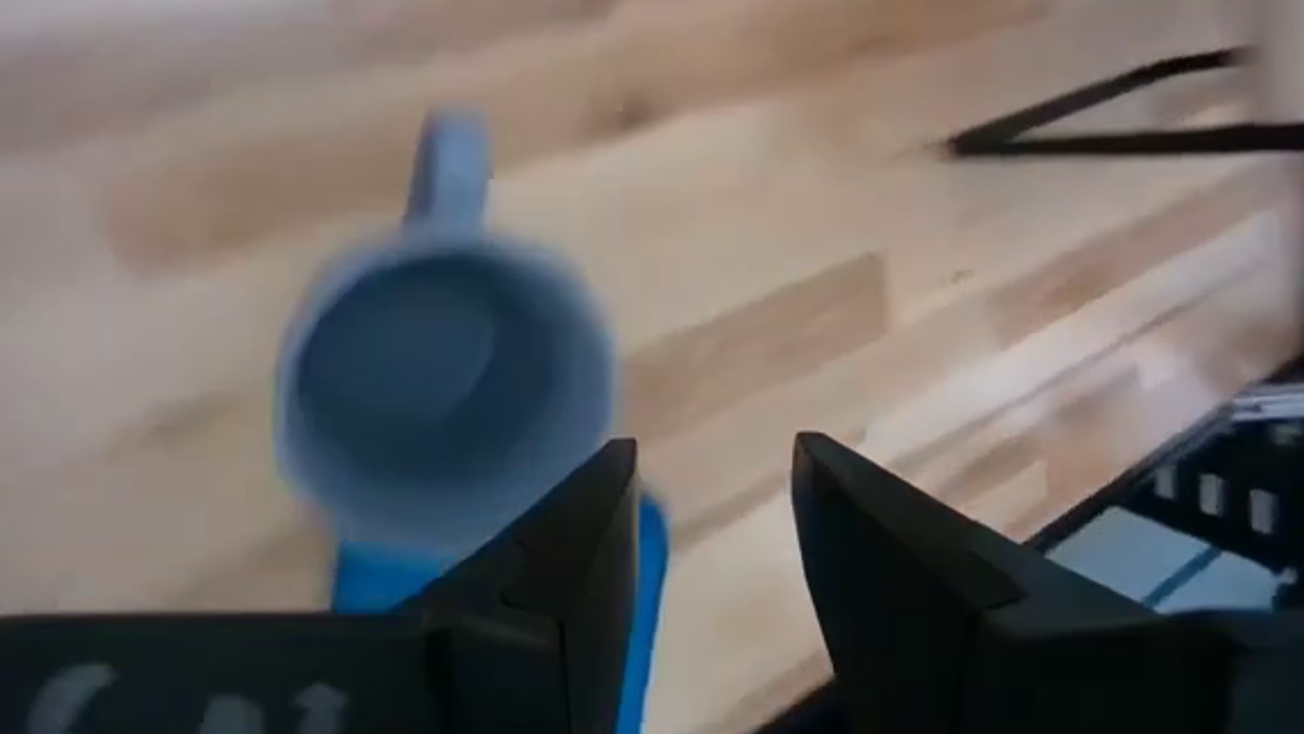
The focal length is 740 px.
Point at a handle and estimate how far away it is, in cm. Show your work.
Position in the image: (453, 150)
Edge pixels: (415, 164), (489, 177)
Size in pixels = sqrt((489 - 415)^2 + (177 - 164)^2) = 75 px
Real size: about 1.9 cm
Depth = focal length * real size / size in pixels = 740 * 1.9 / 75 = 18.7 cm
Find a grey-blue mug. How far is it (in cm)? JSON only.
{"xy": [449, 363], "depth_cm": 27.7}
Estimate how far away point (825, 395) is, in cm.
37.1
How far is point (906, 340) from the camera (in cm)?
39.0
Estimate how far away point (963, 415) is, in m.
0.425
